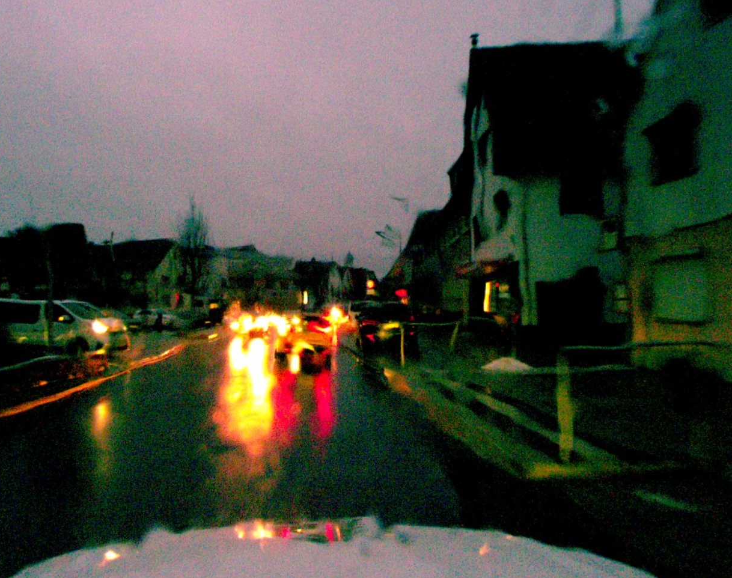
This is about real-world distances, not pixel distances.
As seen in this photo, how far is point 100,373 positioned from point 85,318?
16.7 ft

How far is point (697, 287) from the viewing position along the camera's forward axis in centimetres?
1140

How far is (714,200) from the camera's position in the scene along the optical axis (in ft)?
35.6

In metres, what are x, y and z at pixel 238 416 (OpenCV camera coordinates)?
(-1.82, 1.77, 7.99)

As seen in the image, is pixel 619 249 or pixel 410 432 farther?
pixel 619 249

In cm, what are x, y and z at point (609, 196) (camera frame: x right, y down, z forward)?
(736, -278, 1884)

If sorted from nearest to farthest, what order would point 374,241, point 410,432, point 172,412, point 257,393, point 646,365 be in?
point 410,432 → point 172,412 → point 257,393 → point 646,365 → point 374,241

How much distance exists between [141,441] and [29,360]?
6.35 m

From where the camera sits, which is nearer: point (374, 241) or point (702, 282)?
point (702, 282)

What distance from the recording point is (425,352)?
1907cm

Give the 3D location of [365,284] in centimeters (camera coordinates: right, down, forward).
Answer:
(-24, -30, 4822)

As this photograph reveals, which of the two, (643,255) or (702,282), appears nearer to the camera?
(702,282)

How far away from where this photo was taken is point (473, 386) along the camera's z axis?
9941mm

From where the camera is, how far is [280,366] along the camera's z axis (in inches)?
636

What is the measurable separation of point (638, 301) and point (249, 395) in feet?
28.9

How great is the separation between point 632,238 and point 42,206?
28.2 metres

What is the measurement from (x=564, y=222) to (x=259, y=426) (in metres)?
14.0

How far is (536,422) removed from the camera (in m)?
7.00

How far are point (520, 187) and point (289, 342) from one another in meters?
8.70

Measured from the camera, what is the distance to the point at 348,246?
4802cm

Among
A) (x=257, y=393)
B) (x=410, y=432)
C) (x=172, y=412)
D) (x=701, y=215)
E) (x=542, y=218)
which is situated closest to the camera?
(x=410, y=432)

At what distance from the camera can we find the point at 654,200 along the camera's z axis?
12677mm

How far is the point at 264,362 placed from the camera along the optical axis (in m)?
15.9
